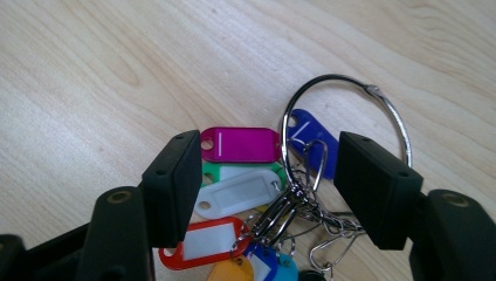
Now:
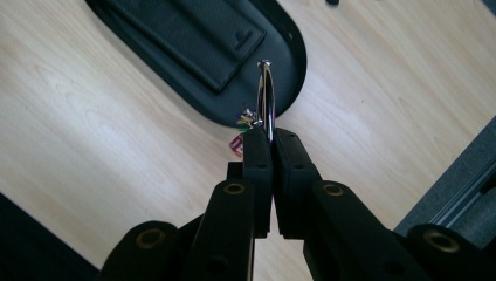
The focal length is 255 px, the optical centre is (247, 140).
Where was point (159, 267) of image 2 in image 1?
on the gripper
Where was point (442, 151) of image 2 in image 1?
out of view
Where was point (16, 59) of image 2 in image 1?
out of view
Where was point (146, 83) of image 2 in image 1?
out of view
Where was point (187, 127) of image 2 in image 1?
out of view
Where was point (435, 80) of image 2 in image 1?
out of view
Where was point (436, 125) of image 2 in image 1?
out of view
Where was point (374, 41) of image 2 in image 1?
out of view
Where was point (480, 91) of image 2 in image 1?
out of view
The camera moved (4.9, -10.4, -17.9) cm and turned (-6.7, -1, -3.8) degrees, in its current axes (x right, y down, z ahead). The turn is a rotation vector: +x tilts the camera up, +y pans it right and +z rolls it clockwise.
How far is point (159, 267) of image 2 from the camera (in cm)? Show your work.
In image 1: it moves with the camera, so can't triangulate
Depth by eye ≈ 4.9 cm
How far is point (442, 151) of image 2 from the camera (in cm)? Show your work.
In image 1: out of view, so can't triangulate
Depth by eye ≈ 35.2 cm
